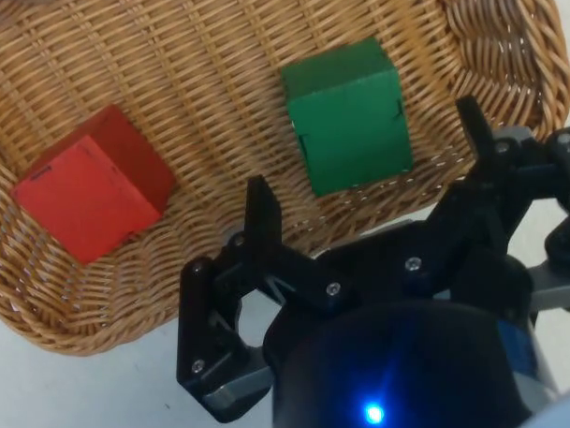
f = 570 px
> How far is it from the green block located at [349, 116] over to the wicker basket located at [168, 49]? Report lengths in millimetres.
Roughly 101mm.
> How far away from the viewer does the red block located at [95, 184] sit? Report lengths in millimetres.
It's about 258mm away.
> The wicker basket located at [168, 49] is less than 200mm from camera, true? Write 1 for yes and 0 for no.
0
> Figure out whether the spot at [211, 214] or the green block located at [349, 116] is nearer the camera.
Should be the green block located at [349, 116].
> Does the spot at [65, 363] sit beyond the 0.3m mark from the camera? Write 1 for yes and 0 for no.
1
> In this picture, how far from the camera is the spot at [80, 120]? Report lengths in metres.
I'd estimate 0.298m.
